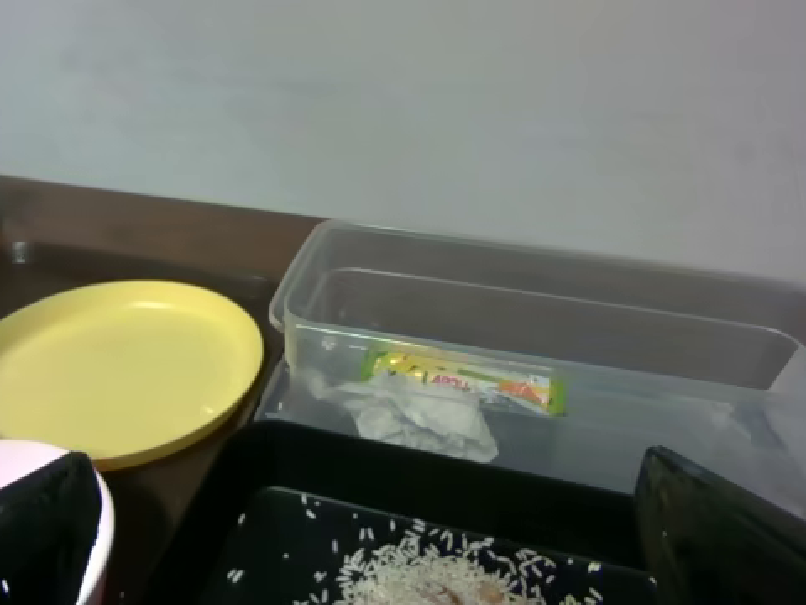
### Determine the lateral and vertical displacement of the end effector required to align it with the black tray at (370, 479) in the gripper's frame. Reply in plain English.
Shift 0.6 centimetres to the right and 13.1 centimetres down.

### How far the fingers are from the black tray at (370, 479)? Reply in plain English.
Roughly 19.8 centimetres.

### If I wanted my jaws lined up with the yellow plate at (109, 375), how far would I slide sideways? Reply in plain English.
Around 16.5 centimetres to the left.

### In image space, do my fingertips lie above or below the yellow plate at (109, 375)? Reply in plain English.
The fingertips appear below the yellow plate at (109, 375) in the photo.

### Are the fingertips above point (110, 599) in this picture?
Yes.

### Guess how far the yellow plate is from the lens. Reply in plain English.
Around 36.0 centimetres.

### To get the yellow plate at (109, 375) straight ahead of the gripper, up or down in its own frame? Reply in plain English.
It's down in the gripper's frame.

